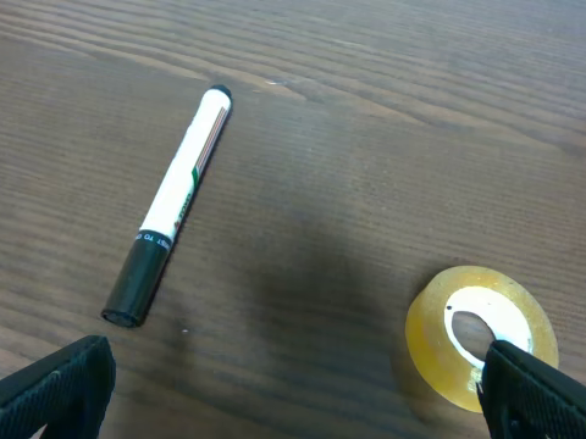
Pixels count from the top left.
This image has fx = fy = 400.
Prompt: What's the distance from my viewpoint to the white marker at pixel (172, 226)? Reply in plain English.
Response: 7.0 inches or so.

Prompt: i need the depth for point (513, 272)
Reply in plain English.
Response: 7.6 inches.

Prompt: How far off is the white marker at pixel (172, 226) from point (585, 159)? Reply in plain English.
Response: Close to 9.7 inches.

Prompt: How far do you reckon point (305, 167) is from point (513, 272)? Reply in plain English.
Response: Roughly 4.6 inches.

